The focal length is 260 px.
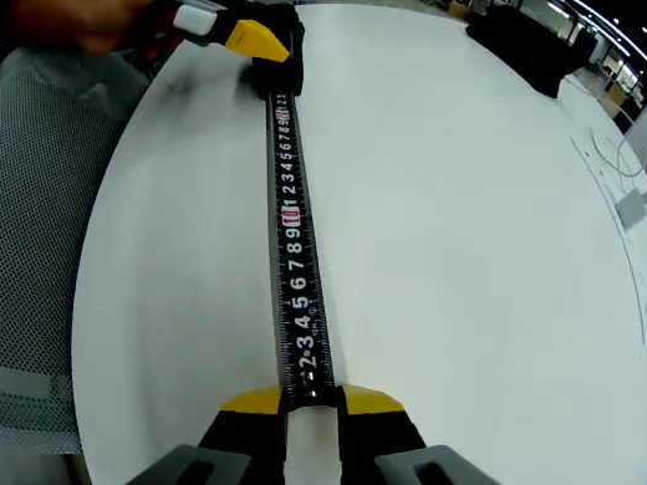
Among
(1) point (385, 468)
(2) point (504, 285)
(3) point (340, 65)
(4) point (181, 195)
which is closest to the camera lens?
(1) point (385, 468)

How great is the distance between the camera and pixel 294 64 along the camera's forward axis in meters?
0.184

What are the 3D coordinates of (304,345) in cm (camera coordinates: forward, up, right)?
(11.6, -4.7, -0.9)

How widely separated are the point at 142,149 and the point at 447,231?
0.260 meters

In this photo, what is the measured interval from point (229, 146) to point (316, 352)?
161 mm

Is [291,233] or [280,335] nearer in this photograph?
[280,335]

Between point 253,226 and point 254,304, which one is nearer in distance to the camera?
point 254,304

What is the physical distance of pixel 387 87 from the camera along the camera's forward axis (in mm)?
224

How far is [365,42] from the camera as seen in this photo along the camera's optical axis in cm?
27.9

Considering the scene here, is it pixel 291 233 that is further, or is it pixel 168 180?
pixel 168 180

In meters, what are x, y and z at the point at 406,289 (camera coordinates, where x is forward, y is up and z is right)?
(0.141, -0.025, 0.046)

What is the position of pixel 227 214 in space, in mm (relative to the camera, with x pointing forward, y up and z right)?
(160, 19, -61)

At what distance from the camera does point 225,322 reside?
13.1cm

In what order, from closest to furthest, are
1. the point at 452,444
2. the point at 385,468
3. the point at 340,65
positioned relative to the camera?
the point at 385,468
the point at 452,444
the point at 340,65

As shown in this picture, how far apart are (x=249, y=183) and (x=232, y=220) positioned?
3.0cm

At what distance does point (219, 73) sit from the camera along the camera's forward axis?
24.4 cm

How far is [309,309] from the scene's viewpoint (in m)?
0.125

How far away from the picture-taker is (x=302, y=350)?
115 mm

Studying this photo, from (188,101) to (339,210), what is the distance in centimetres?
20.6

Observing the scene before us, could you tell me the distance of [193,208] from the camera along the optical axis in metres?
0.163

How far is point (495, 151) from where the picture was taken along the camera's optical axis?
0.194 meters

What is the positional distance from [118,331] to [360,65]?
32.9cm

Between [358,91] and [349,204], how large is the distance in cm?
13.3
